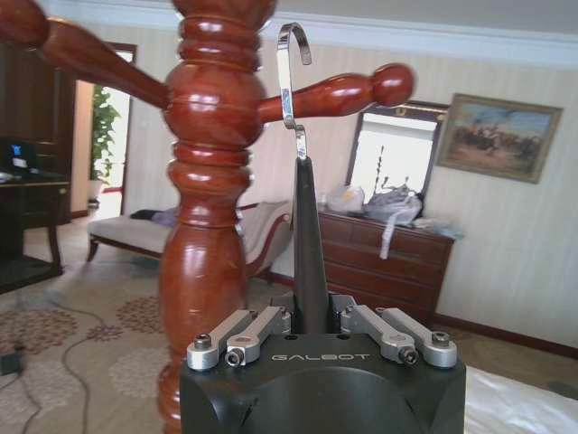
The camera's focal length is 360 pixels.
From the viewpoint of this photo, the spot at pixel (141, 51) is 145.2in away.
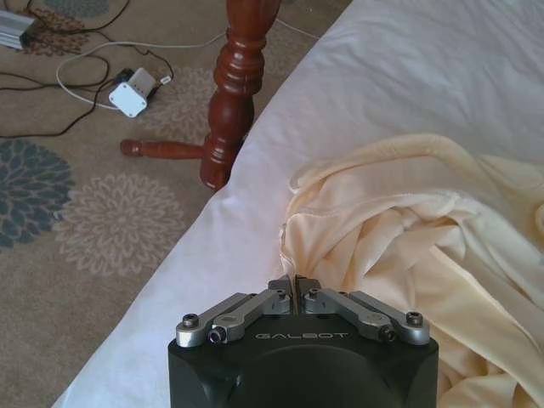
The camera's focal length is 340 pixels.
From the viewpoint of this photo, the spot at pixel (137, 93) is 43.0in away.
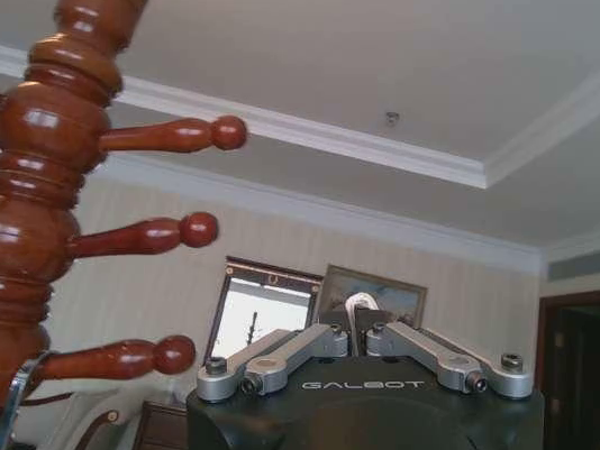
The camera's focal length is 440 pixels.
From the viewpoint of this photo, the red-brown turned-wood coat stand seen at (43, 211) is 14.0in away.
